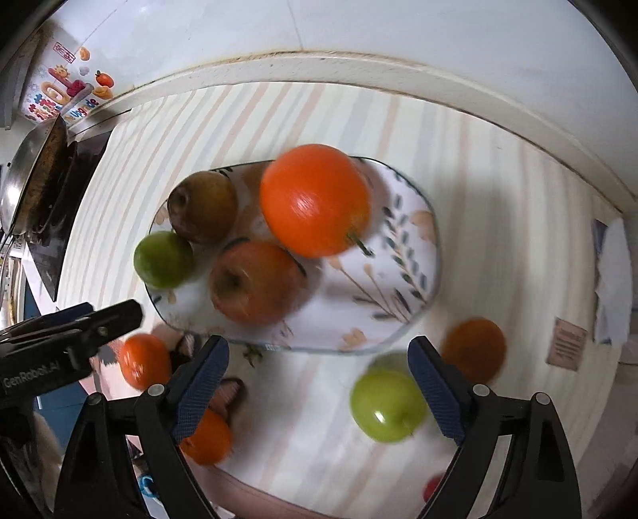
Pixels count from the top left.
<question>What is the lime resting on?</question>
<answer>The patterned plate</answer>
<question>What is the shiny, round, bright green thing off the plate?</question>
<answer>It is a green apple.</answer>
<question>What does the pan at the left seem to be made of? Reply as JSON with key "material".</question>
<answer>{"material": "metal"}</answer>
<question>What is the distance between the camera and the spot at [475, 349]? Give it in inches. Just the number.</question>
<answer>5.2</answer>
